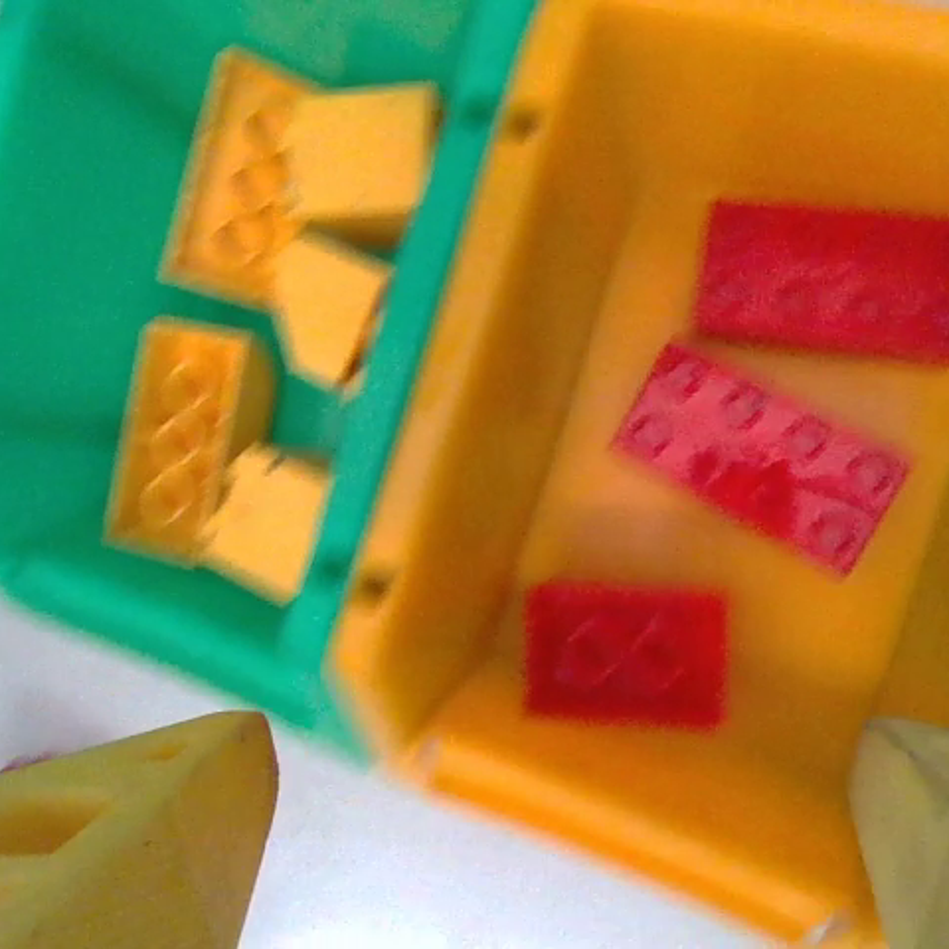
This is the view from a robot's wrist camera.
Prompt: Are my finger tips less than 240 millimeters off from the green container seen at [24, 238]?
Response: yep

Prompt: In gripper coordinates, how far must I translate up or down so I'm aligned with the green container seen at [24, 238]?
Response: 41 millimeters up

